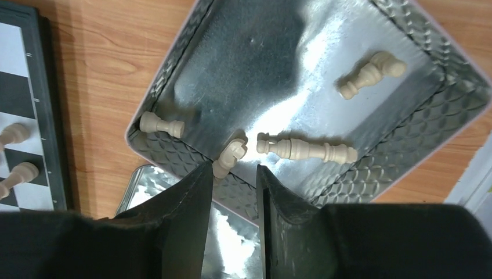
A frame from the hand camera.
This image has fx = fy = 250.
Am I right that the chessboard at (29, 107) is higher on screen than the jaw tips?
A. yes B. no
A
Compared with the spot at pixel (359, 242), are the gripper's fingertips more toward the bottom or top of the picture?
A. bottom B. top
B
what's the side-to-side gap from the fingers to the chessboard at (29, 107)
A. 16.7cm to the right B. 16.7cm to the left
B
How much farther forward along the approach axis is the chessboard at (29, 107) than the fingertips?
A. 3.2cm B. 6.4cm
B
